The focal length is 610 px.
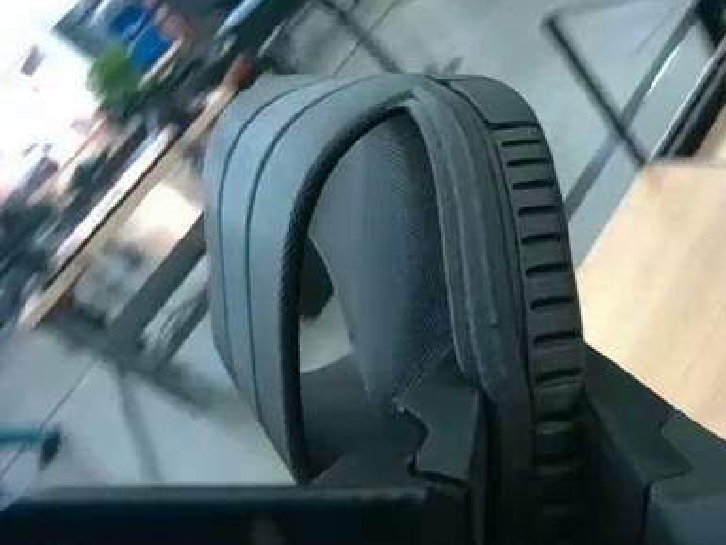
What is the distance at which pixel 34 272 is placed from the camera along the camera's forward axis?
283.1cm

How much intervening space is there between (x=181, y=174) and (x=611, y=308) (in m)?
2.702

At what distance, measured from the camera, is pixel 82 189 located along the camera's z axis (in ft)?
9.635

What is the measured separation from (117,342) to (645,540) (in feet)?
9.459

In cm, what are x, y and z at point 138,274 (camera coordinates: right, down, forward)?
(-98.7, 0.5, 292.4)

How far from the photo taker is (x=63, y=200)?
292.5 centimetres

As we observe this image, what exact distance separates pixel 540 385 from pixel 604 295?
13.07 inches

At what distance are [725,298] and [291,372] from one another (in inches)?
11.07

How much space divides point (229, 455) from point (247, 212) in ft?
8.169

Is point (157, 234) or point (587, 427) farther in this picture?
point (157, 234)

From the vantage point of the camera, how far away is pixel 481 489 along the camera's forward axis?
7.5 cm

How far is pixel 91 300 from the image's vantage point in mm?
2908

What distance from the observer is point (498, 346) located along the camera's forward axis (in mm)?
82

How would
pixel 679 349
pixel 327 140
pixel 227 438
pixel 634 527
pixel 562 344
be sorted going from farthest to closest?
pixel 227 438 → pixel 679 349 → pixel 327 140 → pixel 562 344 → pixel 634 527

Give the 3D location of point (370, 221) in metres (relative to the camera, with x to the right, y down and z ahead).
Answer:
(0.002, -0.011, 0.131)

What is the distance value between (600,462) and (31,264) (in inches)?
121.87

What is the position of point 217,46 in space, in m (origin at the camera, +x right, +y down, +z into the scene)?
(-0.656, -1.047, 2.915)

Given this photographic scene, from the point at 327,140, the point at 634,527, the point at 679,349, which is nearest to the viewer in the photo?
the point at 634,527

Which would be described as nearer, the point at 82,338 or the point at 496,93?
the point at 496,93

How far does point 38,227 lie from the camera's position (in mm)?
2877

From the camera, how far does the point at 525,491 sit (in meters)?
0.080

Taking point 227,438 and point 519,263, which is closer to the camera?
point 519,263

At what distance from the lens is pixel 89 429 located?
3.765m
